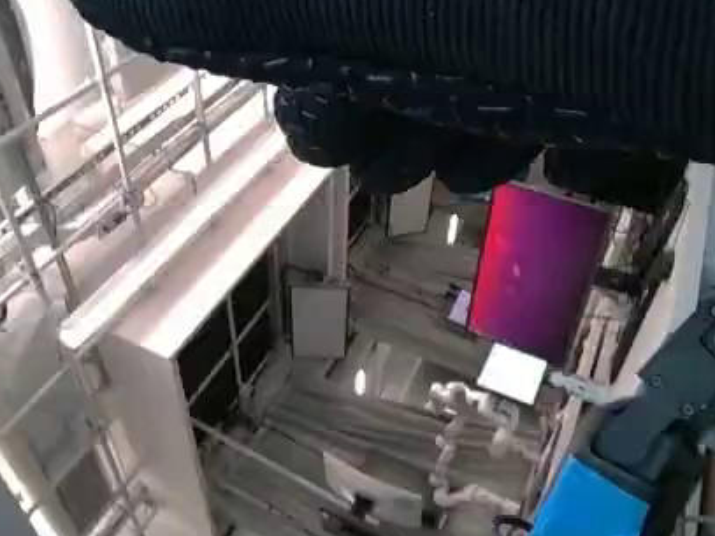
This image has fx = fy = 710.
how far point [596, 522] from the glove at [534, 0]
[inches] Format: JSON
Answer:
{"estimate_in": 8.3}
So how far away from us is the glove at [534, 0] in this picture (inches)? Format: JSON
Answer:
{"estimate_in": 2.7}
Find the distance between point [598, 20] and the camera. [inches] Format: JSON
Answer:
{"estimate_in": 2.6}
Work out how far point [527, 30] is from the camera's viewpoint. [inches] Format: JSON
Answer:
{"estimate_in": 2.8}
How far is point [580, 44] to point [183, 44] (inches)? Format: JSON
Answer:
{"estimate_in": 1.8}
